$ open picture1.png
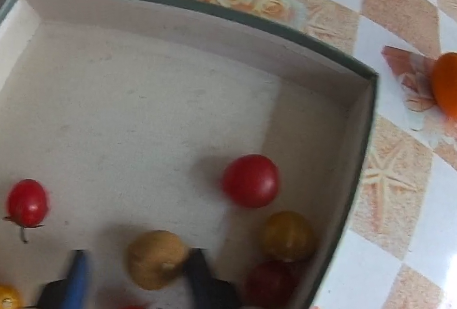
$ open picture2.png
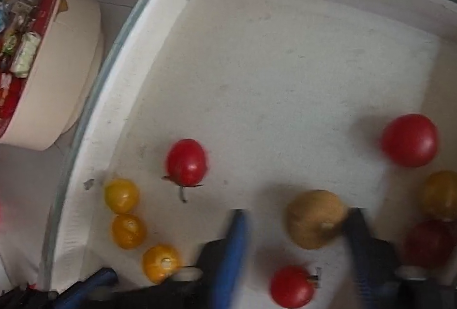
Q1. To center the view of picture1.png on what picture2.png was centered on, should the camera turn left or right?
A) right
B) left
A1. B

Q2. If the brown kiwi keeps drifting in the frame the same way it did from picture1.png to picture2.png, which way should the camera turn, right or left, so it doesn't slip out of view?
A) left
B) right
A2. B

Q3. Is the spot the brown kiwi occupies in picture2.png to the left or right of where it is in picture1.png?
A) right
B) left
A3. A

